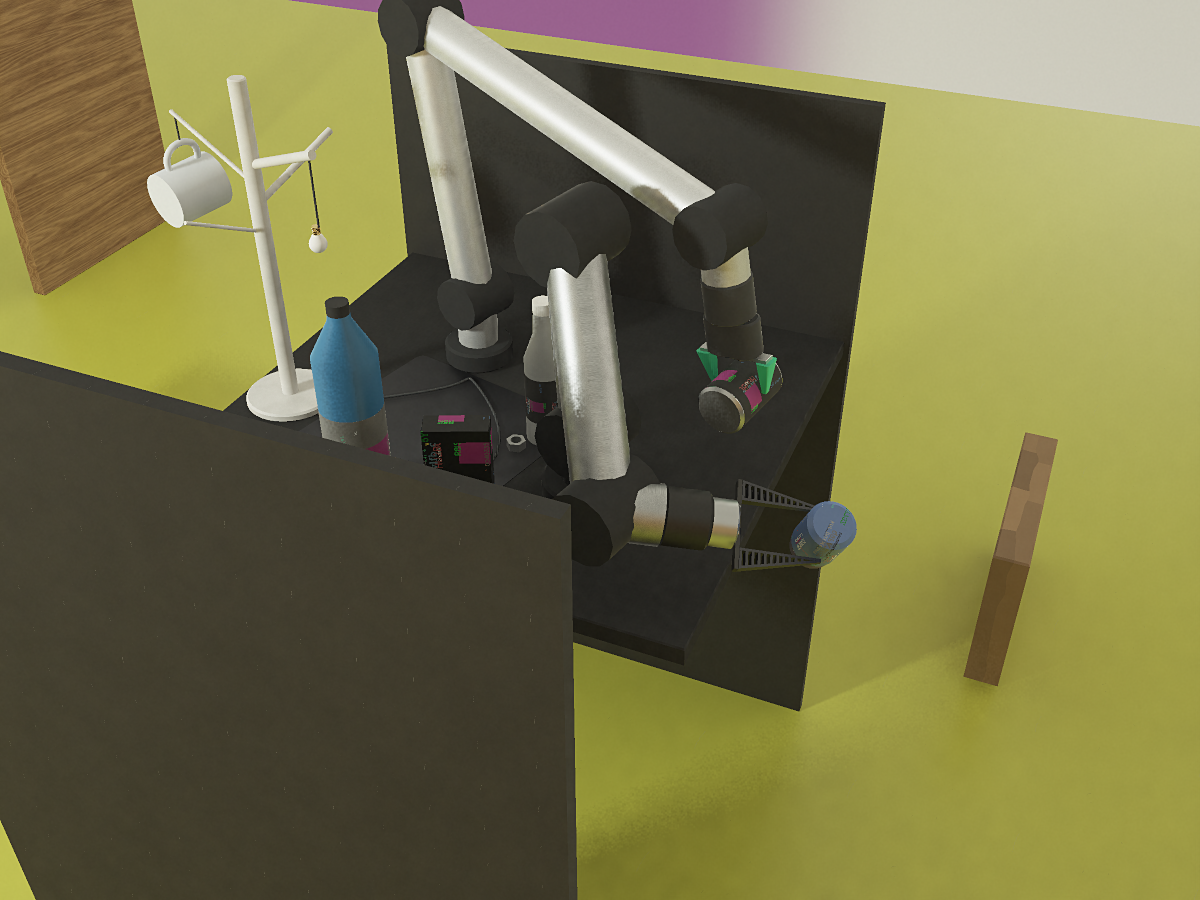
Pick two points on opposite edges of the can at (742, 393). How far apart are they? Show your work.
Actual size: about 7.1 cm
Edge pixels: (721, 372), (758, 410)
Apparent size = sqrt((758 - 721)^2 + (410 - 372)^2) = 53 px
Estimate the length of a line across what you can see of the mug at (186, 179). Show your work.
Actual size: about 11.2 cm
Edge pixels: (151, 197), (219, 163)
Apparent size = sqrt((219 - 151)^2 + (197 - 163)^2) = 76 px
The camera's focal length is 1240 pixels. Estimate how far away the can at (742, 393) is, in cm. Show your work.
Distance = focal length * actual size / apparent size = 1240 * 7.1 / 53 = 166.1 cm
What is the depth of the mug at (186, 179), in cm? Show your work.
Distance = focal length * actual size / apparent size = 1240 * 11.2 / 76 = 182.7 cm
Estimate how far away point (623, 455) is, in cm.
149.6
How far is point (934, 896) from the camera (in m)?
2.272
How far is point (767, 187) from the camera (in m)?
2.004
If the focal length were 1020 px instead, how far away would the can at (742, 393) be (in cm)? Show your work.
Distance = focal length * actual size / apparent size = 1020 * 7.1 / 53 = 136.6 cm
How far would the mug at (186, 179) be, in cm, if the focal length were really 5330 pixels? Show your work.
Distance = focal length * actual size / apparent size = 5330 * 11.2 / 76 = 785.5 cm
